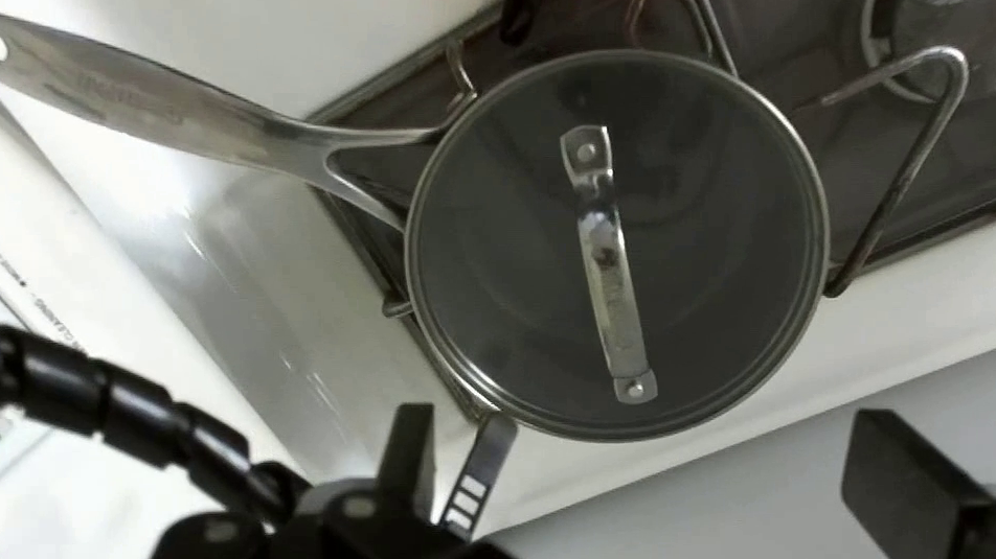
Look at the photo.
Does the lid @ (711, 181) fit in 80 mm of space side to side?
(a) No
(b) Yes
a
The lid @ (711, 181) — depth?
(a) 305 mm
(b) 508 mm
a
